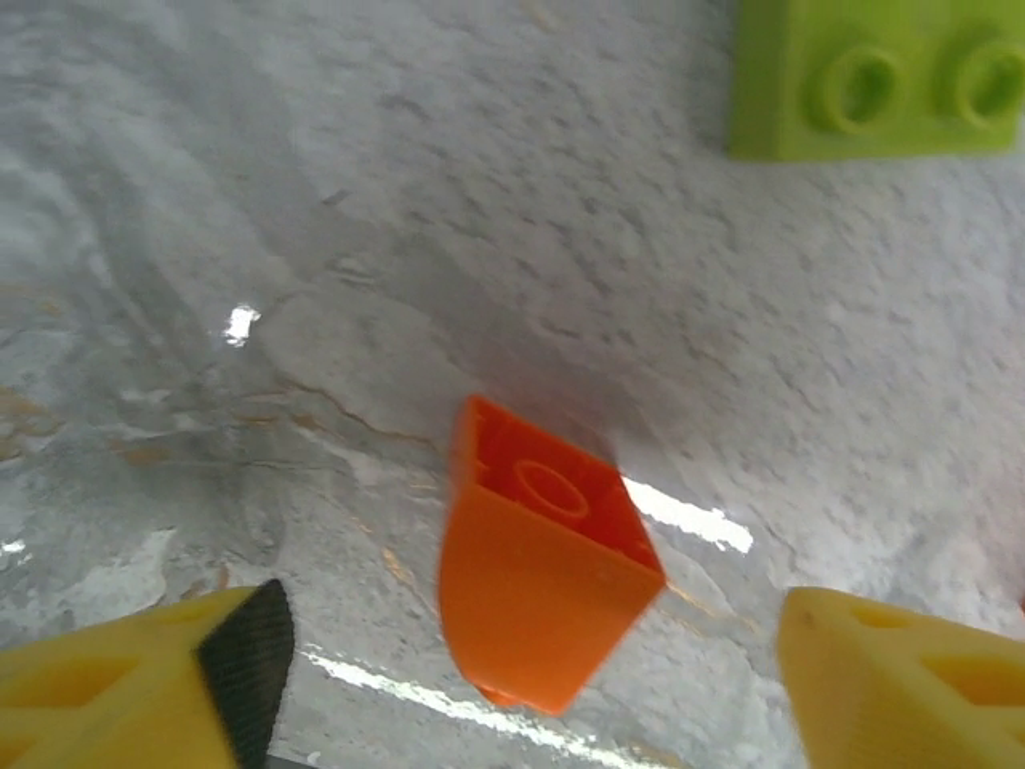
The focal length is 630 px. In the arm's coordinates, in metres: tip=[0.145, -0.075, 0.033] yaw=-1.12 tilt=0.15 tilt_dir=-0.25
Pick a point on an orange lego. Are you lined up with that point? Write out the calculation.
Orange lego: at (550, 575)
Going straight down, the gripper lands at: (529, 621)
Offset right in the picture: about 0.003 m
Offset up in the picture: about 0.012 m
Picture right, in the arm's axes = (cos(yaw), sin(yaw)) = (cos(-1.12), sin(-1.12)) = (0.436, -0.900)
Picture up, in the arm's axes = (-sin(yaw), cos(yaw)) = (0.900, 0.436)
Move = offset right * picture right + offset up * picture up = 0.003 * (0.436, -0.900) + 0.012 * (0.900, 0.436) = (0.012, 0.003) m
New position = tip + move = (0.145, -0.075) + (0.012, 0.003) = (0.157, -0.072) m
Distance to move = sqrt(0.012^2 + 0.003^2) = 0.012 m
Lined up (within 0.02 m)? 0.012 < 0.02, so yes
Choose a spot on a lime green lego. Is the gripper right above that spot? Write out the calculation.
Lime green lego: at (841, 79)
Going straight down, the gripper lands at: (529, 621)
Offset right in the picture: about 0.039 m
Offset up in the picture: about 0.073 m
Picture right, in the arm's axes = (cos(yaw), sin(yaw)) = (cos(-1.12), sin(-1.12)) = (0.436, -0.900)
Picture up, in the arm's axes = (-sin(yaw), cos(yaw)) = (0.900, 0.436)
Move = offset right * picture right + offset up * picture up = 0.039 * (0.436, -0.900) + 0.073 * (0.900, 0.436) = (0.083, -0.003) m
New position = tip + move = (0.145, -0.075) + (0.083, -0.003) = (0.228, -0.078) m
Distance to move = sqrt(0.083^2 + (-0.003)^2) = 0.083 m
Lined up (within 0.02 m)? 0.083 >= 0.02, so no
